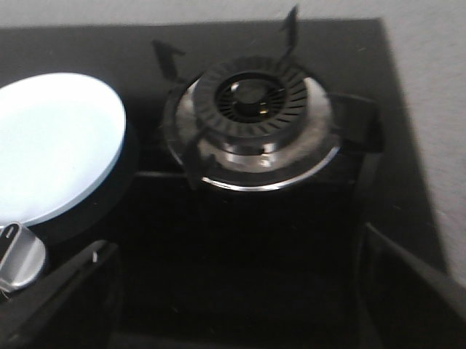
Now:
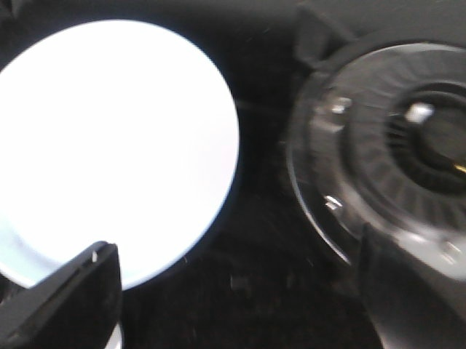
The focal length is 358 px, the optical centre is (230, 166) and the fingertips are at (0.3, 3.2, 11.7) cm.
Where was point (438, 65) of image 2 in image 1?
[231, 66]
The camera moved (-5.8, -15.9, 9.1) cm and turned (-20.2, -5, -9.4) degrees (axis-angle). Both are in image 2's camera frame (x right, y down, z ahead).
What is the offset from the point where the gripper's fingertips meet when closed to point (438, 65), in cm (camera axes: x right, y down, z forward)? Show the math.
Same point in image 1: (231, 66)
Lens distortion: small
With the camera's turn undone = (231, 66) rotated by (20.2, 5, 9.4) degrees = (297, -88)
Shift in y = -88 - 65 = -153 px
Pixels from centre = -88 - 166 = -254 px
Depth = (focal length * move down - pixels from centre * move ahead) / shift = (358 * (-15.9) - (-254) * 9.1) / (-153) = (-5692.2 - (-2311.4)) / (-153) = -3380.8 / (-153) = 22.1 cm
Right of the camera = (x - centre x) * depth / focal length = (438 - 230) * 22.1 / 358 = 12.8 cm
Down from the camera = (y - centre y) * depth / focal length = (65 - 166) * 22.1 / 358 = -6.2 cm
From the fingertips = (right, down, depth) - fingertips = (12.8, -6.2, 22.1) - (0.3, 3.2, 11.7) = (12.5, -9.4, 10.4) cm
Would closing now pinch that exact spot? no
